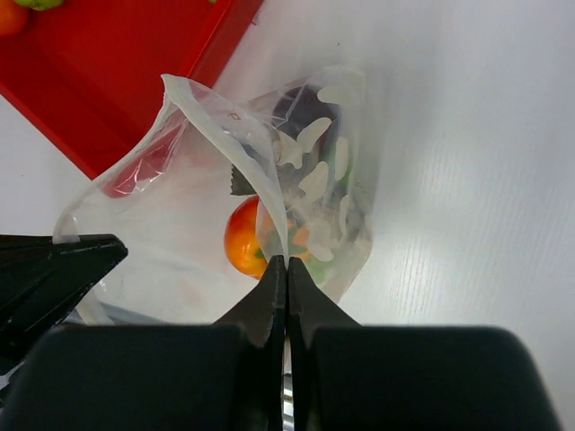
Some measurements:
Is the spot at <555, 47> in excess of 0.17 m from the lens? Yes
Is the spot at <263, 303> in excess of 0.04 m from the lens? Yes
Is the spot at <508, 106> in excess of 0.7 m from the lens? No
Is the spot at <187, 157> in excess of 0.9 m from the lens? No
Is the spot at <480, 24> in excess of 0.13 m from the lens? Yes
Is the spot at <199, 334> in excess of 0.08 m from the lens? No
